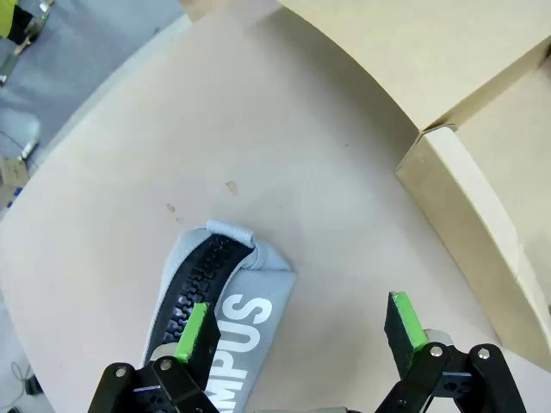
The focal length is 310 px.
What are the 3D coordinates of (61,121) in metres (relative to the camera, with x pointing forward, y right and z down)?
(1.472, -1.262, -0.525)

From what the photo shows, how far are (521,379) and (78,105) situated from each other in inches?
78.52

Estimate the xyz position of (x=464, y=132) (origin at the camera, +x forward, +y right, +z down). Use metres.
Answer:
(0.227, 0.161, -0.068)

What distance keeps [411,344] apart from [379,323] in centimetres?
13.7

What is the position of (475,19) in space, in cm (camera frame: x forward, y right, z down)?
(15.7, 14.1, -13.5)

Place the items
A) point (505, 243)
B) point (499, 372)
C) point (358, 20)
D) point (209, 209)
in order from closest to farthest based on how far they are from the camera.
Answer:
point (499, 372) → point (505, 243) → point (358, 20) → point (209, 209)

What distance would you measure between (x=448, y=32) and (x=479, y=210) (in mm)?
119

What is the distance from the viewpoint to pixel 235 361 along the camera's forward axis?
207 millimetres

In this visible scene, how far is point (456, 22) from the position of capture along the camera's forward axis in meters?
0.159

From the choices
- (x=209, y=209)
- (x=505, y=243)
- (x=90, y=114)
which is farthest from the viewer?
(x=90, y=114)

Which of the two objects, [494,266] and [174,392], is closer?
[174,392]

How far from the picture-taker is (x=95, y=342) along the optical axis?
0.265 meters

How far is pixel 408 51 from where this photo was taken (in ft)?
0.530

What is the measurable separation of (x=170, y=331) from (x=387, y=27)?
0.754ft

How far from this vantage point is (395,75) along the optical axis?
160 millimetres

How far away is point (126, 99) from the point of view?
0.298 meters

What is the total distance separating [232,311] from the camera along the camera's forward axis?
0.200 metres

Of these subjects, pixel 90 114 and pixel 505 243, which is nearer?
pixel 505 243

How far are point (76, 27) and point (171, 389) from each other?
168.7 cm

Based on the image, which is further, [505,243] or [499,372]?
[505,243]

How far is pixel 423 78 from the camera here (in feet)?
0.513

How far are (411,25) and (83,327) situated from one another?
39.6 cm

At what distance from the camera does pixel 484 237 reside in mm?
148
